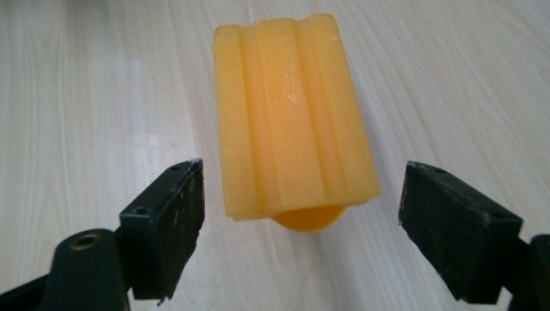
Input: I need the width of the yellow ridged block located at 298,172. In metres, please. Digits only.
Output: 0.070
Input: how long is the yellow ridged block located at 298,172 actually, not in the image
In metres, please. Digits only.
Output: 0.118
Input: Estimate how far from the lens the yellow ridged block located at 298,172 is. In metres, please. Digits only.
Output: 0.131
